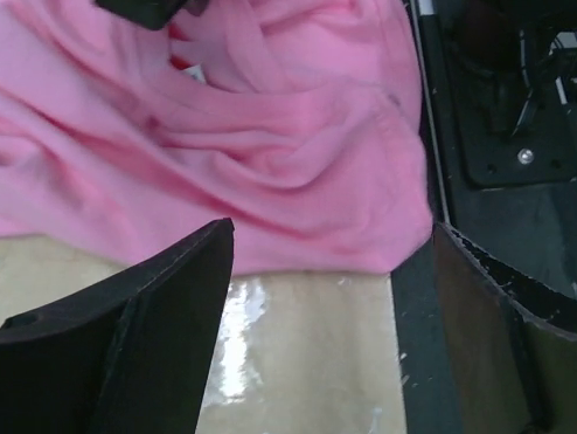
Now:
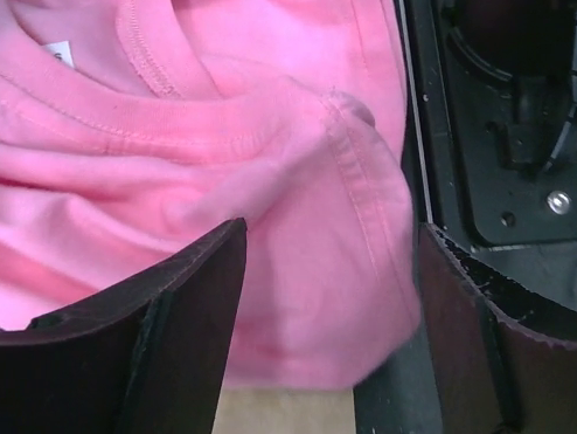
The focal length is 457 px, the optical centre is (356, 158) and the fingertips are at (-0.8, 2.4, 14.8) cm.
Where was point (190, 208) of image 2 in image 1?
[287, 159]
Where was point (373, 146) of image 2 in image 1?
[399, 119]
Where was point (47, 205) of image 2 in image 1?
[205, 156]
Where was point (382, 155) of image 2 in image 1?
[406, 124]
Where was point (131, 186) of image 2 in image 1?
[251, 146]
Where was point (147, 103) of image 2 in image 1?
[252, 99]
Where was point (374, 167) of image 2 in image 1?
[401, 132]
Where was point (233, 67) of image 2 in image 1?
[303, 72]
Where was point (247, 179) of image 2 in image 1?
[320, 141]
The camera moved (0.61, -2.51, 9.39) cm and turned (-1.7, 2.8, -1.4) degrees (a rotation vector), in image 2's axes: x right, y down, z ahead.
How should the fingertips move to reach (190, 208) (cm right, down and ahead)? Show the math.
Same point in image 1: (287, 159)
Lens distortion: small
Without the rotation = (287, 159) rotated by (1.7, -2.8, 1.4) degrees = (264, 143)
Parallax in x = 264 - 190 = 74 px
Pixels from centre = 264 - 356 = -92 px
Depth = (focal length · move right - pixels from centre · move ahead) / parallax = (457 · 0.61 - (-92) · 9.39) / 74 = (278.77 - (-863.88)) / 74 = 1142.65 / 74 = 15.4 cm
Right of the camera = (x - centre x) · depth / focal length = (190 - 356) · 15.4 / 457 = -5.6 cm
Down from the camera = (y - centre y) · depth / focal length = (208 - 158) · 15.4 / 457 = 1.7 cm
From the fingertips = (right, down, depth) - fingertips = (-5.6, 1.7, 15.4) - (-0.8, 2.4, 14.8) = (-4.8, -0.7, 0.6) cm
Is that point where the fingertips would close? maybe
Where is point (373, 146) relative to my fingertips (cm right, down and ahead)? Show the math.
Same point in image 1: (399, 119)
Lens distortion: small
Without the rotation = (399, 119) rotated by (1.7, -2.8, 1.4) degrees = (378, 106)
Parallax in y = 106 - 146 = -40 px
Pixels from centre = 106 - 158 = -52 px
Depth = (focal length · move down - pixels from centre · move ahead) / parallax = (457 · (-2.51) - (-52) · 9.39) / (-40) = (-1147.07 - (-488.28)) / (-40) = -658.79 / (-40) = 16.5 cm
Right of the camera = (x - centre x) · depth / focal length = (373 - 356) · 16.5 / 457 = 0.6 cm
Down from the camera = (y - centre y) · depth / focal length = (146 - 158) · 16.5 / 457 = -0.4 cm
From the fingertips = (right, down, depth) - fingertips = (0.6, -0.4, 16.5) - (-0.8, 2.4, 14.8) = (1.4, -2.8, 1.7) cm
Is that point where the fingertips would close? no
